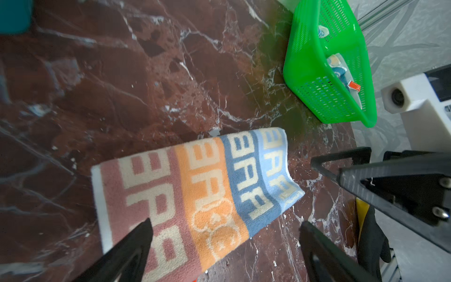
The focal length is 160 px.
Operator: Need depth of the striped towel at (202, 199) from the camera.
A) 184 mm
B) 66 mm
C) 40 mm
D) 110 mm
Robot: A
